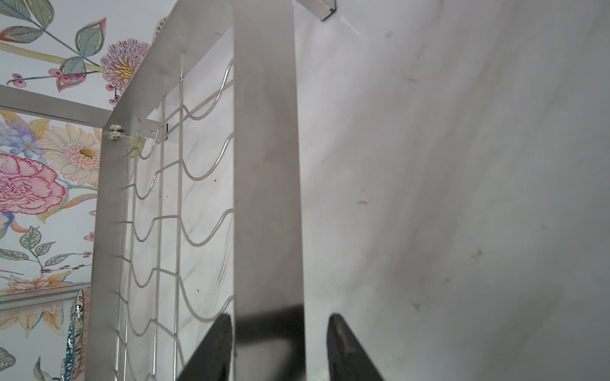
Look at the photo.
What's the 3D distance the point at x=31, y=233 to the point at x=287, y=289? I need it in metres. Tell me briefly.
About 0.719 meters.

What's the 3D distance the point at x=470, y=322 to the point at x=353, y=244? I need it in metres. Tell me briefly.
About 0.050 meters.

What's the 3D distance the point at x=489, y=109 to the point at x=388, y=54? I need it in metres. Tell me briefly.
About 0.048 meters.

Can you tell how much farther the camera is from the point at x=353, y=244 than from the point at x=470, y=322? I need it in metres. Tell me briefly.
The point at x=353, y=244 is 0.031 meters farther back.

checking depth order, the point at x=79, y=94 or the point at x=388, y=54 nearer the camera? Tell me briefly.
Going with the point at x=388, y=54.

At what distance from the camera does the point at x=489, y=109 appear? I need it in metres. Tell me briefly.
0.096 meters or so.

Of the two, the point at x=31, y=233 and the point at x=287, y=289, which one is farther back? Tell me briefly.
The point at x=31, y=233 sits farther back.

